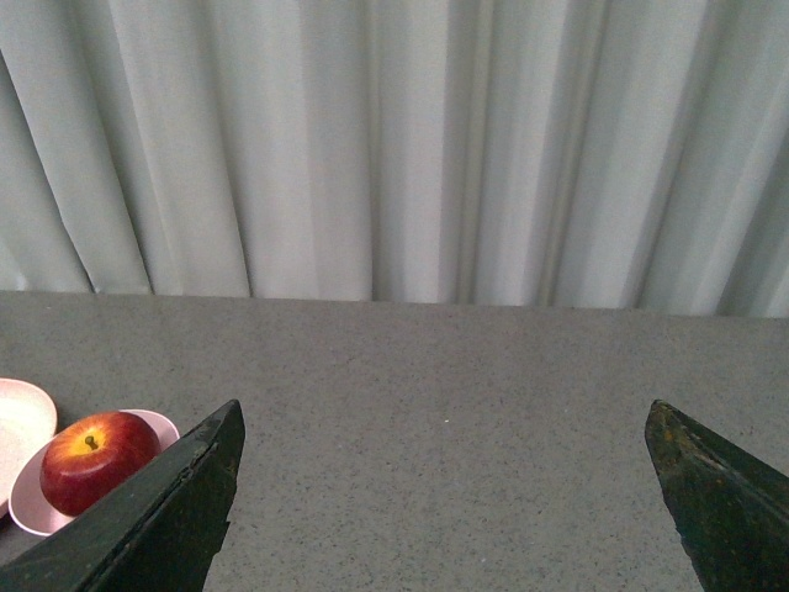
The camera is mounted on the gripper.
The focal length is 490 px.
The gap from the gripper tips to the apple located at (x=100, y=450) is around 35.2 centimetres.
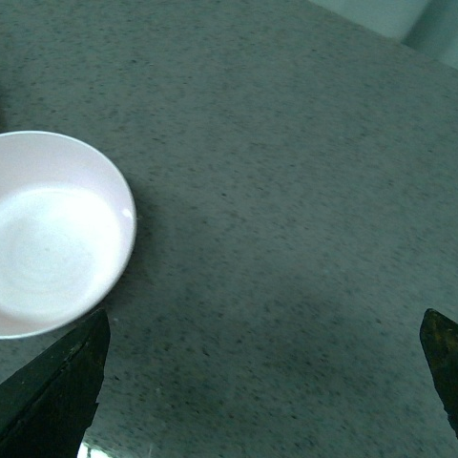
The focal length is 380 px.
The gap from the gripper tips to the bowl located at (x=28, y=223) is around 21.2 centimetres.
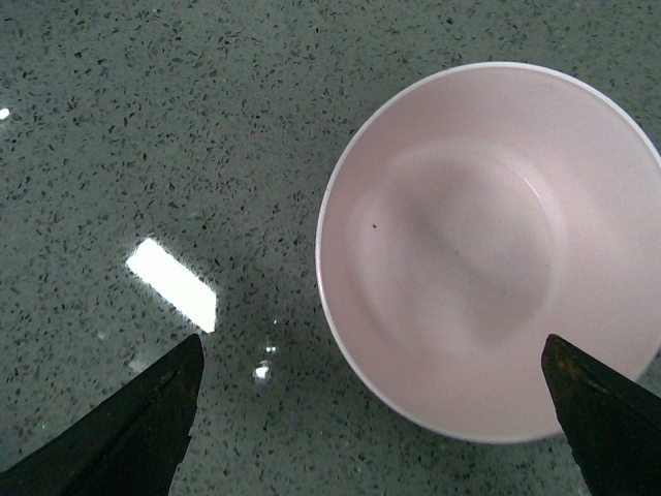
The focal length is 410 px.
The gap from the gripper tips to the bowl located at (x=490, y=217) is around 10.2 centimetres.
